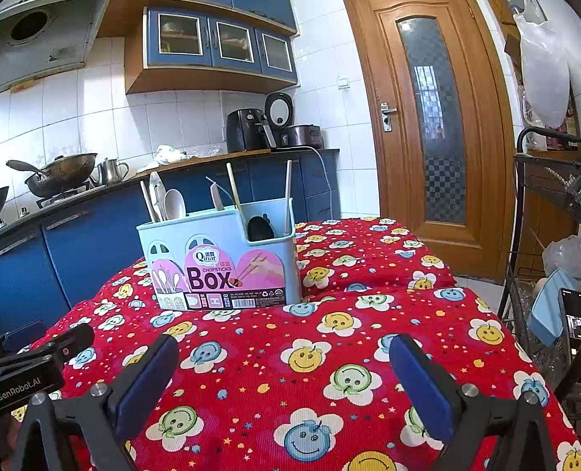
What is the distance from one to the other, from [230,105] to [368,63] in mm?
934

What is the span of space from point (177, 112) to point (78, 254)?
3.421 feet

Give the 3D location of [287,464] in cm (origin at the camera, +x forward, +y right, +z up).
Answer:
(9.5, -0.1, -12.1)

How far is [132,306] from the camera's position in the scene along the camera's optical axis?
32.8 cm

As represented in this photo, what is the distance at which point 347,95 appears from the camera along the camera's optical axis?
144.7cm

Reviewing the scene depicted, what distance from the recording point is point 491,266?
1166 mm

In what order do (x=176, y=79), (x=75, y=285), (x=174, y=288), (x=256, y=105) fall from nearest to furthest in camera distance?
(x=174, y=288) < (x=75, y=285) < (x=176, y=79) < (x=256, y=105)

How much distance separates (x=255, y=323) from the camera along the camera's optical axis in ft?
0.77

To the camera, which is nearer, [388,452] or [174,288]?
[388,452]

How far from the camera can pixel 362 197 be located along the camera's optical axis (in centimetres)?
162.6

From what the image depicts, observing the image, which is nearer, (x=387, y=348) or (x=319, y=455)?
(x=319, y=455)

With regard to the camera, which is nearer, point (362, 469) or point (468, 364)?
point (362, 469)

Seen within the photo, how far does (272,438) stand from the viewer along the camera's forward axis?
0.371 feet

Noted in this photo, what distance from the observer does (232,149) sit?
138.9 cm

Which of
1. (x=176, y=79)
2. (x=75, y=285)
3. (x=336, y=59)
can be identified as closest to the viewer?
(x=75, y=285)

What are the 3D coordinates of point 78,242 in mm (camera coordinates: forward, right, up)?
(573, -633, -1)

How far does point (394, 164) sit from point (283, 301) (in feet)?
4.55

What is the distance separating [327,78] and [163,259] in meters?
1.68

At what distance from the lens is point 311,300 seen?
0.30 m

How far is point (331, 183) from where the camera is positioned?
162.5cm

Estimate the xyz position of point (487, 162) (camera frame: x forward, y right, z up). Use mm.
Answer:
(1053, 1074, 437)

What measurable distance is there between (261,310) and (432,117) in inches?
57.13

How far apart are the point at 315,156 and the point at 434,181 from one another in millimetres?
718
